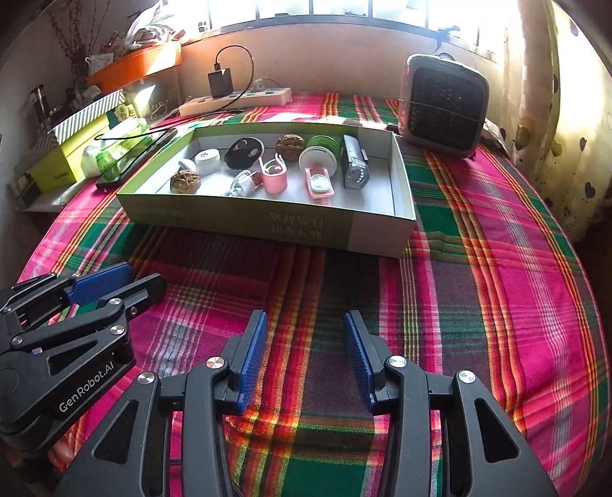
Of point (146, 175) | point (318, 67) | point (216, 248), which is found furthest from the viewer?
point (318, 67)

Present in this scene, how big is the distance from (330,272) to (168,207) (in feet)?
0.422

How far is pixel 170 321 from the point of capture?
0.413 ft

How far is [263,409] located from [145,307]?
0.083m

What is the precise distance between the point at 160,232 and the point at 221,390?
161 millimetres

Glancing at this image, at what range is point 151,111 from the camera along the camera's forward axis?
17.56 inches

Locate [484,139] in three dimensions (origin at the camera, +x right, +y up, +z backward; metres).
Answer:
(0.355, 0.221, -0.338)

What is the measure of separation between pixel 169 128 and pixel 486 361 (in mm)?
506

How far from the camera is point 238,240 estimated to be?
0.552 feet

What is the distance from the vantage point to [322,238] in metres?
0.152

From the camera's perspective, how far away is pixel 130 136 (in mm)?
301

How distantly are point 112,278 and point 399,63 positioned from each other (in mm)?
641

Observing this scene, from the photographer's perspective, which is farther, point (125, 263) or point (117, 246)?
point (117, 246)

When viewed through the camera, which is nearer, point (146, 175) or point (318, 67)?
point (146, 175)

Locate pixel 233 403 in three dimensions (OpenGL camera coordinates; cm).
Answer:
(-2.3, -4.8, -6.1)

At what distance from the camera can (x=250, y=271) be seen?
5.93 inches

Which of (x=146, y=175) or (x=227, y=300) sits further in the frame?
(x=146, y=175)

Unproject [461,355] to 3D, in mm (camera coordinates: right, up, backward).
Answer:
(91, -61, -107)

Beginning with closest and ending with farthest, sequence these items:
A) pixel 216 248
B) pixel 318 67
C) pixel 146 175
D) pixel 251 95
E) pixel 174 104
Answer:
pixel 216 248 < pixel 146 175 < pixel 251 95 < pixel 318 67 < pixel 174 104

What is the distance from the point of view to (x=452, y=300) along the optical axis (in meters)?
0.132

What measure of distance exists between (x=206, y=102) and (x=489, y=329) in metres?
0.578

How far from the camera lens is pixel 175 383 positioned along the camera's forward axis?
2.53 inches

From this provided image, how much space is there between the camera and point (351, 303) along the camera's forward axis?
0.134 meters
